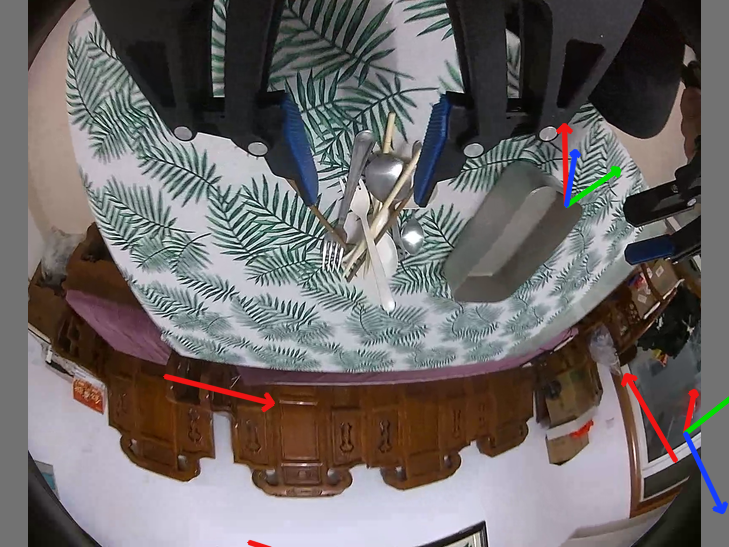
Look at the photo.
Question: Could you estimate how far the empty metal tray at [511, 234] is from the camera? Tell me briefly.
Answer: 33.8 centimeters, roughly.

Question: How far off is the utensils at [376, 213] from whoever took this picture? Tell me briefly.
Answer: Maybe 27.5 centimeters.

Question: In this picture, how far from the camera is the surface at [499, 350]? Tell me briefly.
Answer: Depth: 78.4 centimeters.

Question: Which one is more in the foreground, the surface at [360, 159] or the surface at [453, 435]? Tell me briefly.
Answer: Going with the surface at [360, 159].

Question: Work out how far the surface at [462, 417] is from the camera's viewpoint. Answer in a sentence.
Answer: It's about 136.9 centimeters away.

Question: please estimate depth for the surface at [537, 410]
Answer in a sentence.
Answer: Its depth is about 156.2 centimeters.

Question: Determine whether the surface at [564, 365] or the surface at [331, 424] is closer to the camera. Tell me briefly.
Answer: Closer: the surface at [331, 424]

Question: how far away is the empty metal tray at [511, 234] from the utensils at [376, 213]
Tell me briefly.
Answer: roughly 21.3 centimeters

